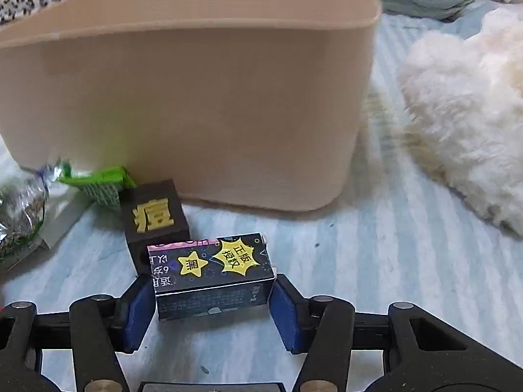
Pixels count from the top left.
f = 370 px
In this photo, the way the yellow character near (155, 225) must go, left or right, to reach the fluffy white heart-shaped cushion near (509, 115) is right.
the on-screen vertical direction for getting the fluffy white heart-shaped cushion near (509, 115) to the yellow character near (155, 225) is down
